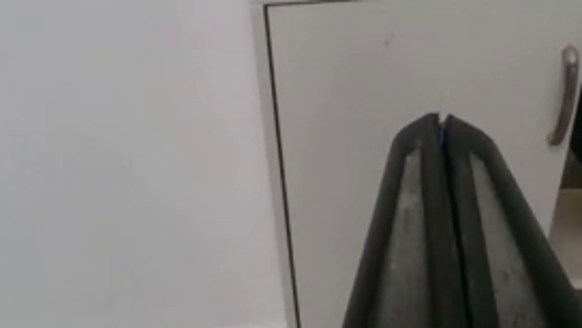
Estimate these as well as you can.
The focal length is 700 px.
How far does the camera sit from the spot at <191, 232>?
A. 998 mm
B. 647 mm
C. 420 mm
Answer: A
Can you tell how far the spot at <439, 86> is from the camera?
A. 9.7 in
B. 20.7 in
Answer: B
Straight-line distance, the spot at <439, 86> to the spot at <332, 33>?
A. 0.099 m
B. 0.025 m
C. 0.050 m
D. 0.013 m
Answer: A
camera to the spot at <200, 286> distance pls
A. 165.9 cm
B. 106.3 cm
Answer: B
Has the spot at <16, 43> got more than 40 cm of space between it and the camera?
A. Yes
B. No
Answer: A
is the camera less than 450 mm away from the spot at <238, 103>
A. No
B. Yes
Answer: A
